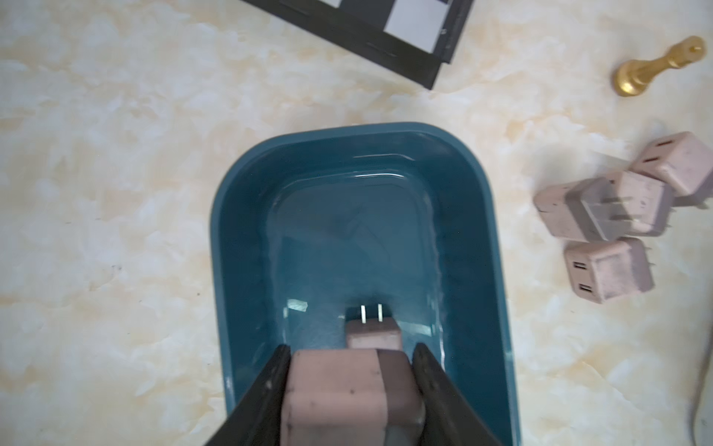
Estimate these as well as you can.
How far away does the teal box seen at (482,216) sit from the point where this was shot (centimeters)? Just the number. 15.3
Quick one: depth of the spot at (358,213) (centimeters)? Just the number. 20.6
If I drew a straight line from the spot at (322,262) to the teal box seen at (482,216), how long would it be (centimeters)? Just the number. 12.1
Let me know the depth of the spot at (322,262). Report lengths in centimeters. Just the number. 20.4
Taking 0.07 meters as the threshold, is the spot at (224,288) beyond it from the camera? Yep
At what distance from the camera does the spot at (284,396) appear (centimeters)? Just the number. 8.0
